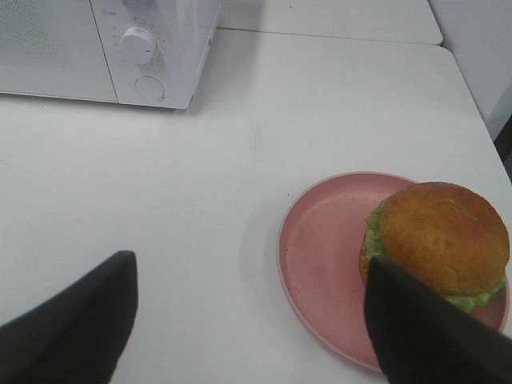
How far from the camera would you say the burger at (x=440, y=241) is?
=> Roughly 30.0 cm
Left or right: where is the burger at (x=440, y=241) relative to the jaws?
=> Right
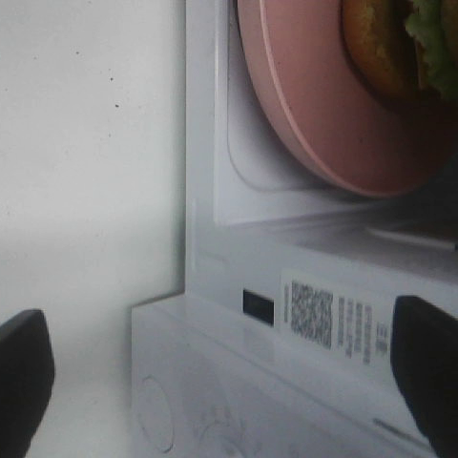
How far from the camera would you say the microwave at (x=195, y=381) is?
=> Roughly 19.0 cm
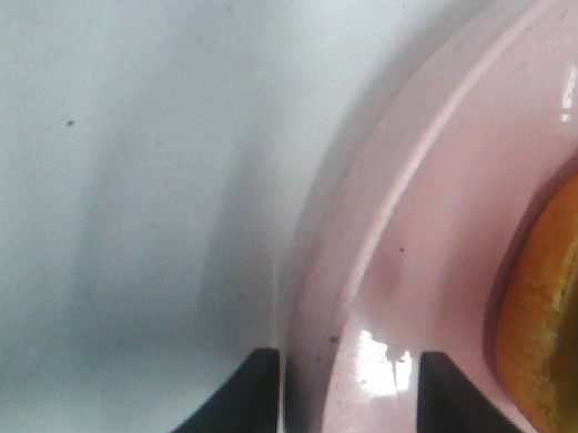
How far from the camera would you say the pink plate at (x=443, y=221) is?
=> Roughly 14.4 cm
